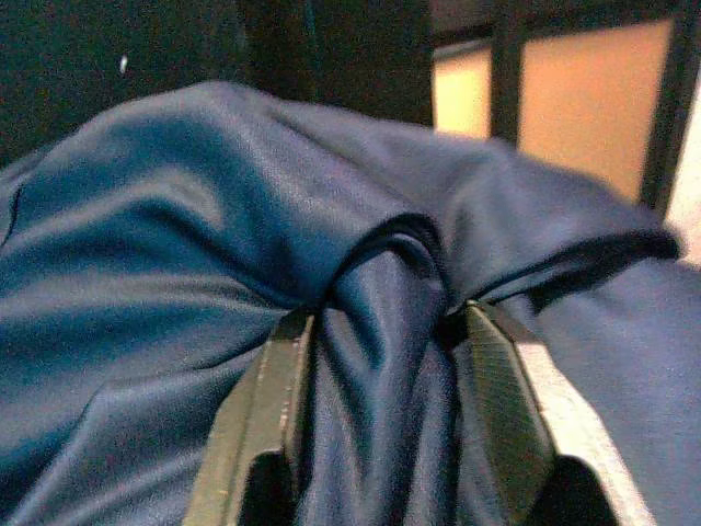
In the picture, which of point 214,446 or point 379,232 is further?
point 379,232

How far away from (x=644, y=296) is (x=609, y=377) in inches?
0.97

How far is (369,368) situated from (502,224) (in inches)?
2.05

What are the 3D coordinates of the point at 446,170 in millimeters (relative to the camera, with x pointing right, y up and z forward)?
(27, 25, 129)

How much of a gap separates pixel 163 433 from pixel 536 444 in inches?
2.77

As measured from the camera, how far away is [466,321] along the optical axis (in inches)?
4.14

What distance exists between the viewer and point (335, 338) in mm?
94

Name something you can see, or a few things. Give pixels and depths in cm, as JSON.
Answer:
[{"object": "navy cloth", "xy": [382, 296], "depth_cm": 9.3}]

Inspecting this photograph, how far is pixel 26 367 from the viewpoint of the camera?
0.348ft

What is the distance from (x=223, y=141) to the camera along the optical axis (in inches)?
4.26

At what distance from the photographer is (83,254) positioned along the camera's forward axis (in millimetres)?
114

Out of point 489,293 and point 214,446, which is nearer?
point 214,446

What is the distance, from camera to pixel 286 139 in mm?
110

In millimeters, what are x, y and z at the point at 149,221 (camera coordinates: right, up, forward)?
(-51, 9, 112)

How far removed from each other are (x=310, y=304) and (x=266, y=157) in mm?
36

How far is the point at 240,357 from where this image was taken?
104 millimetres

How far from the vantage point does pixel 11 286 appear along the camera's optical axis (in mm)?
114
